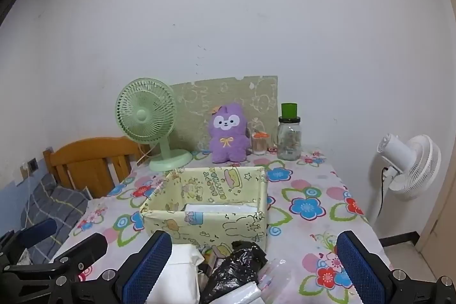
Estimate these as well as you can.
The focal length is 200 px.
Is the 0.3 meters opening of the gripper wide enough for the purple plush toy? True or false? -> True
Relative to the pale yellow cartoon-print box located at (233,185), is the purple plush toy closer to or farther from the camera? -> Farther
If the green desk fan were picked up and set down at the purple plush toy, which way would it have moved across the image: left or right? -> Right
